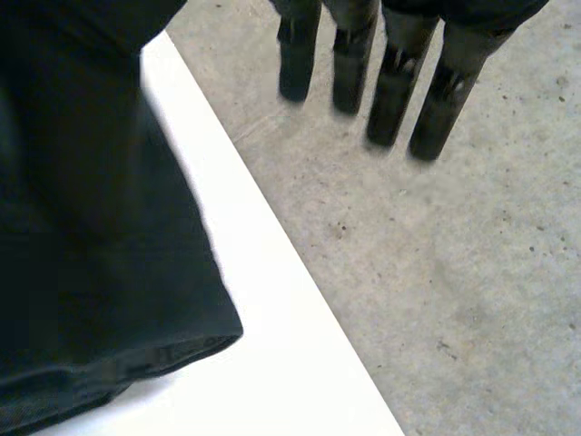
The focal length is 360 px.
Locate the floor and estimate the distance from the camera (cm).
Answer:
(454, 254), 46.5 cm

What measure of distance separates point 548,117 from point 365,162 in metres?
0.228

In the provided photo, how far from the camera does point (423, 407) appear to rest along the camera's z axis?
46.9 cm

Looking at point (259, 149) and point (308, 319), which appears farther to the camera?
point (259, 149)

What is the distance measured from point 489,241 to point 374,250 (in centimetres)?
14.5

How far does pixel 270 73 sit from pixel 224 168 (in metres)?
0.193

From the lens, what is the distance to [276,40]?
554 millimetres

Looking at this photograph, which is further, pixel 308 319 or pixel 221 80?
pixel 221 80

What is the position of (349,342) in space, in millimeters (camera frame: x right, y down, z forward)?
(88, 179, 501)

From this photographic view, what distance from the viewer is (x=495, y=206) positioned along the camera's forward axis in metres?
0.452

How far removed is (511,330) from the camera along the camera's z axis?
44.1 centimetres

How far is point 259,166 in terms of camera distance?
0.554 m

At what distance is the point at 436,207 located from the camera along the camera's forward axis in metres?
0.473

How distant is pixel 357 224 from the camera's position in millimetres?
505

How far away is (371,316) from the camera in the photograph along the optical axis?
0.494 meters

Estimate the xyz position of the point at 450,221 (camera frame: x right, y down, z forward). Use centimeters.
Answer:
(21.4, 0.8, 46.8)

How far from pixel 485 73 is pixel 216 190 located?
0.376 m
